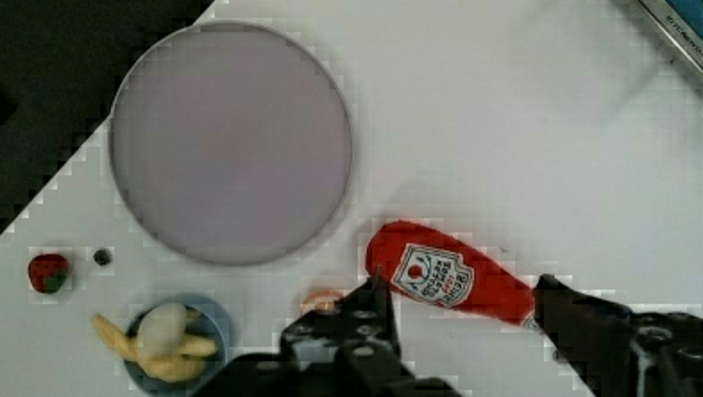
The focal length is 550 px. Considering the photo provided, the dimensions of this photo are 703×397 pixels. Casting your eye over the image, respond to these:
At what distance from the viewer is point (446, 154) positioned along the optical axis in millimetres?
584

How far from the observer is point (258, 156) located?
22.51 inches

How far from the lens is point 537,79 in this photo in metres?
0.590

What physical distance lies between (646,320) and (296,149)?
1.540ft

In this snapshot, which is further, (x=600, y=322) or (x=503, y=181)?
(x=503, y=181)

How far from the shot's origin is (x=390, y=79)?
0.583 metres

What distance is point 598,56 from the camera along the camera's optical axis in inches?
23.41

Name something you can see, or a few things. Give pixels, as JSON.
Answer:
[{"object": "Ketchup", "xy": [446, 278]}]

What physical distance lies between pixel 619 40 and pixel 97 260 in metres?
0.597

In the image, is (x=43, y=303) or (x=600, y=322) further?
(x=43, y=303)

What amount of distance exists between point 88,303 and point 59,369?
2.80 inches

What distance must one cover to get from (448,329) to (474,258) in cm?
8.5

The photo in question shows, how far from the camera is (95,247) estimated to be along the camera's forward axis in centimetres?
56.5

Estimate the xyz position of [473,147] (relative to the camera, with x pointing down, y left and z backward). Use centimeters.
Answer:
(-5.4, -12.9, -58.5)

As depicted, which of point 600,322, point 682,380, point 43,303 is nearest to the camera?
point 682,380

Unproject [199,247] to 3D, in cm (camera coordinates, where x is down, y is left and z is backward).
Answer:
(5.0, 15.5, -56.7)

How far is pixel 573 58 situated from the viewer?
593 mm

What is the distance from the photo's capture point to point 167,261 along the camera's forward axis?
0.571m
